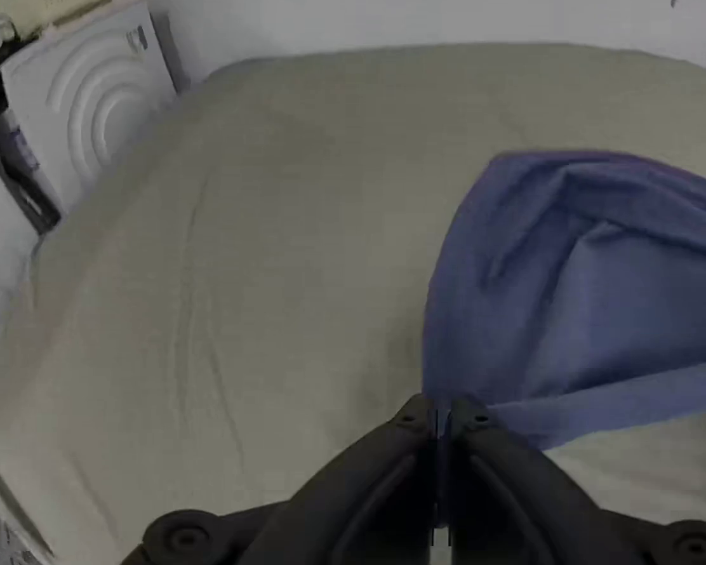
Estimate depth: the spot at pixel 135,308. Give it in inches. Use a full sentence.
Relative to the camera, the spot at pixel 135,308 sits at a depth of 14.4 inches.
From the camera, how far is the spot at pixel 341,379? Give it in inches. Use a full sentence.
The estimated depth of the spot at pixel 341,379 from the camera is 10.3 inches.
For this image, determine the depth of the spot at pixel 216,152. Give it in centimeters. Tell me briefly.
The depth of the spot at pixel 216,152 is 54.6 centimeters.
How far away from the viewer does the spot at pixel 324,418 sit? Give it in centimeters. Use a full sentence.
Seen from the camera, the spot at pixel 324,418 lies at a depth of 24.8 centimeters.
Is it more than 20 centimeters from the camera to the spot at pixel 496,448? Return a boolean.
False
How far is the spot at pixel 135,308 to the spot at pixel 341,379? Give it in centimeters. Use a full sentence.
distance from the spot at pixel 135,308 to the spot at pixel 341,379 is roughly 25.9 centimeters
